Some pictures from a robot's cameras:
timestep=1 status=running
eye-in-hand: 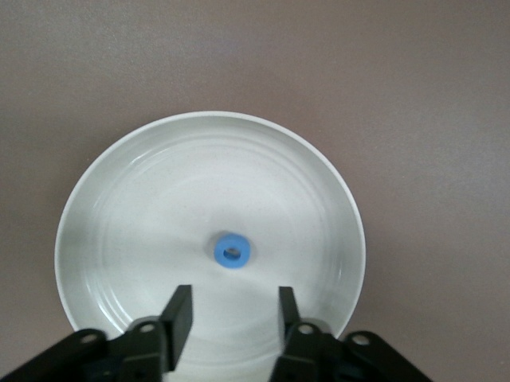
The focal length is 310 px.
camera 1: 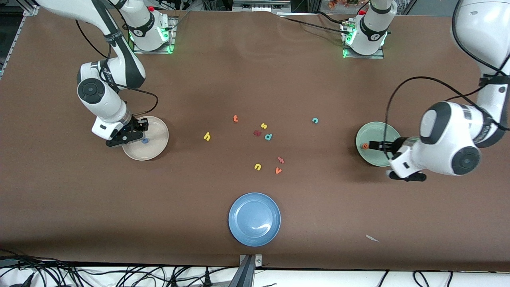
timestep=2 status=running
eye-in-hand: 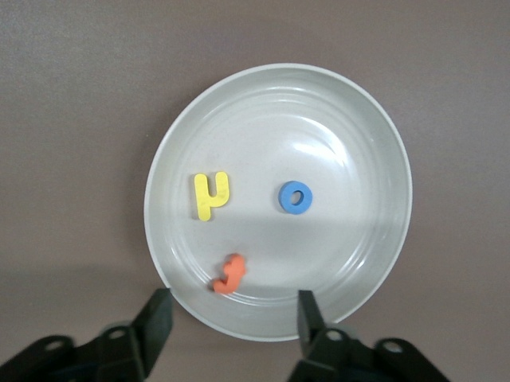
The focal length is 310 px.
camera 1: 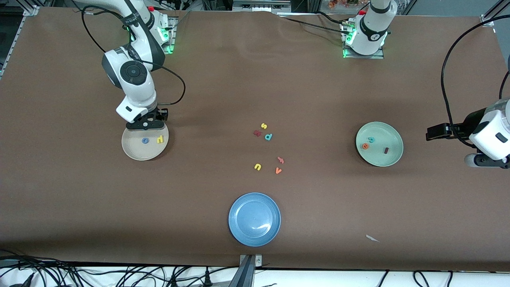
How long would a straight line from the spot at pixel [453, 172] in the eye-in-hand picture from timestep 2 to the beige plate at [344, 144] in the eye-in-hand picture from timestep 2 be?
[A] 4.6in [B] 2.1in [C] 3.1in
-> A
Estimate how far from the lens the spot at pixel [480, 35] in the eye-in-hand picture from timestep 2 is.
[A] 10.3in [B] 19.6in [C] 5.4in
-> A
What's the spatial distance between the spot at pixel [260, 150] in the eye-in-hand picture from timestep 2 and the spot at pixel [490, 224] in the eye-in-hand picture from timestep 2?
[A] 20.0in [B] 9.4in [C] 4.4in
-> B
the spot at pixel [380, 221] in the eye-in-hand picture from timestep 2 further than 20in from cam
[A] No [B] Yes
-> A
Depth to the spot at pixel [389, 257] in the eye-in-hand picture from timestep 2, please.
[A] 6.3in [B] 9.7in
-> B
